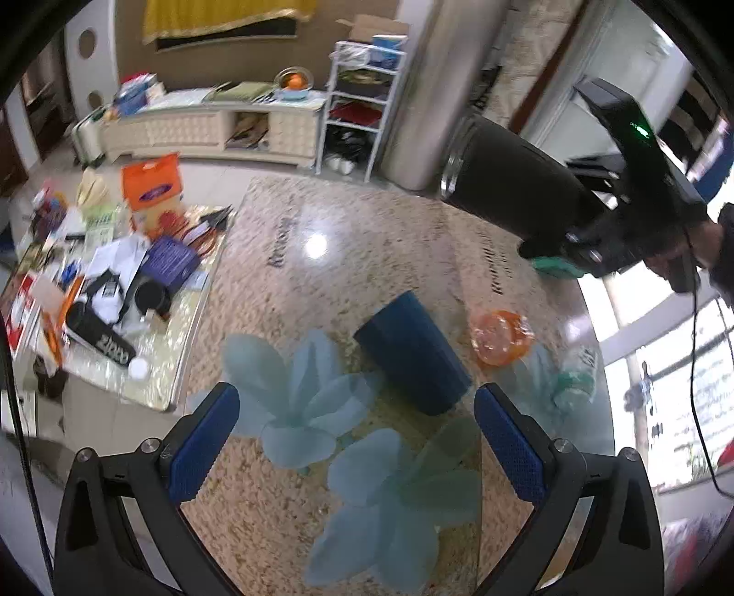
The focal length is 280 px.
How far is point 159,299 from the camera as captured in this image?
545 mm

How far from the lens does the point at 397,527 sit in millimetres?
225

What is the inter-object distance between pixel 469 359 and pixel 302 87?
62.86 inches

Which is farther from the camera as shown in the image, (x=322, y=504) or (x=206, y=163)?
(x=206, y=163)

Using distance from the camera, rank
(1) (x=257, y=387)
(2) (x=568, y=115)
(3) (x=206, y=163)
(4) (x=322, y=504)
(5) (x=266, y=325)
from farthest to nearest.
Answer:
1. (3) (x=206, y=163)
2. (2) (x=568, y=115)
3. (5) (x=266, y=325)
4. (1) (x=257, y=387)
5. (4) (x=322, y=504)

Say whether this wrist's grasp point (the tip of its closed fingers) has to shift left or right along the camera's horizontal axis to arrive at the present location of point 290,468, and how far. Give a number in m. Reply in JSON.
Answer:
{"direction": "left", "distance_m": 0.070}

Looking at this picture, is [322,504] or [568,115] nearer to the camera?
[322,504]

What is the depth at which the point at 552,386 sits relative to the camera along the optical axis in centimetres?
34.1

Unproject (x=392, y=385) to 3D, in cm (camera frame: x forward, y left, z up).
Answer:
(30.1, -3.4, -8.9)

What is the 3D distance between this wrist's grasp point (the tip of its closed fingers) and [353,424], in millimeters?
168

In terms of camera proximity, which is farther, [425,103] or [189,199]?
[189,199]

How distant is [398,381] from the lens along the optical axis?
27.3cm

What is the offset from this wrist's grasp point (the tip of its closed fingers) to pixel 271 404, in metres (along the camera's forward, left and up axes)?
(0.136, 0.092, -0.067)

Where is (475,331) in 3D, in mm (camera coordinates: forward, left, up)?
(340, -146, -34)

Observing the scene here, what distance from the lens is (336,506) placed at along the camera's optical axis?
0.748 ft

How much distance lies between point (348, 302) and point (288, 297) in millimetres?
73

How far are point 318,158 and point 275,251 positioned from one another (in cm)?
142.3

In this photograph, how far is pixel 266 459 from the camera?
238mm

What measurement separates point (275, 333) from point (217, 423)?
0.717 feet

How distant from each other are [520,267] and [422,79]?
50.12 inches

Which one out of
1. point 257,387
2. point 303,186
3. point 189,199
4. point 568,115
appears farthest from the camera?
point 189,199

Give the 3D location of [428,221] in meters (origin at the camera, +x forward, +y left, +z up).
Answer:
(0.442, -0.110, 0.137)

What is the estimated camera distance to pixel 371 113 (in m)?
1.39

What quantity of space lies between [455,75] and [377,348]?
1.47 metres

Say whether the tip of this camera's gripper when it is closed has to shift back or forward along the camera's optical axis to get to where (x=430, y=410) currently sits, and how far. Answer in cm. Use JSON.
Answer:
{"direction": "forward", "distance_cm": 13.3}

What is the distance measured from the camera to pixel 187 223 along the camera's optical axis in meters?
0.70

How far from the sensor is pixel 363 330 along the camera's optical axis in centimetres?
26.7
